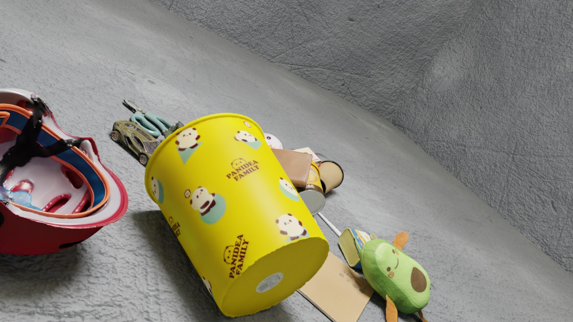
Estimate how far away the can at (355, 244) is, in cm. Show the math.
Edges: (371, 233), (353, 268)
Actual size ≈ 9.4 cm
Size in pixels = √((371 - 353)² + (268 - 233)²) = 39 px
Focal length ≈ 410 px
Depth = focal length × actual size / size in pixels = 410 × 9.4 / 39 = 98.8 cm
